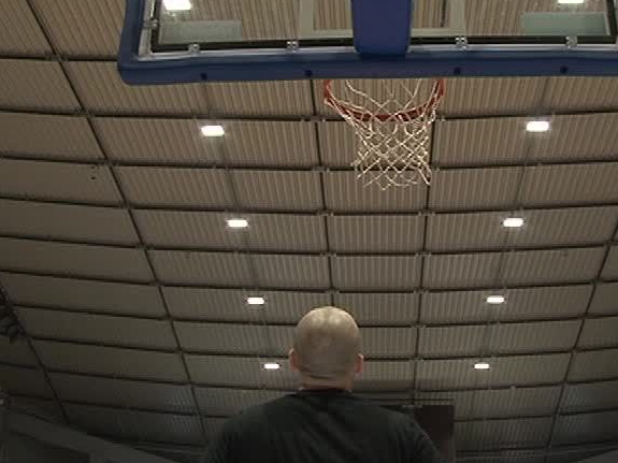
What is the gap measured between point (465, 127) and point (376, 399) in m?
13.4

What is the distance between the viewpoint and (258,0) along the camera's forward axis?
12.8 metres

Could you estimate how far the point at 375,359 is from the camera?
2705 cm

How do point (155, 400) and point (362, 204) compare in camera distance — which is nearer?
point (362, 204)

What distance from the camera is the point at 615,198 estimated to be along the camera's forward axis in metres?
20.2

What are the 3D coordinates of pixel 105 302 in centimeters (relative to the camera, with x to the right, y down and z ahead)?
(-517, 181, 2480)

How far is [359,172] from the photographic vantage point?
61.8 ft

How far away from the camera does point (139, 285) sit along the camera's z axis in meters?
23.9

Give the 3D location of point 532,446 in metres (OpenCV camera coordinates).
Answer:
(7.57, 7.28, 32.38)

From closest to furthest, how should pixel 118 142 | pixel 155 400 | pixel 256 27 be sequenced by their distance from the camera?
pixel 256 27 < pixel 118 142 < pixel 155 400

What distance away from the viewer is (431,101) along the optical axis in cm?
1466

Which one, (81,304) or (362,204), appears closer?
(362,204)

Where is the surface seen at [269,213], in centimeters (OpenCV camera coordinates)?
(-87, -40, 2114)

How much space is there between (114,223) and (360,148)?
6597 millimetres

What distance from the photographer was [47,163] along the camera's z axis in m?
19.6

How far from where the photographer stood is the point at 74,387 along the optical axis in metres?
29.8

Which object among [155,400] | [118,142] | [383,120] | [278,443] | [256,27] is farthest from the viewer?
[155,400]

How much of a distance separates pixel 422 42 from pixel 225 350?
21297mm

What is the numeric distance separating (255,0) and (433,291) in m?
12.6

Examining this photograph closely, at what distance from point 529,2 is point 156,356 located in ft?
65.8

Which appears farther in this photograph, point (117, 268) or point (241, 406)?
point (241, 406)

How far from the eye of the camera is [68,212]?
69.9ft

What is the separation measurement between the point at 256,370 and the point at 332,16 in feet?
72.6
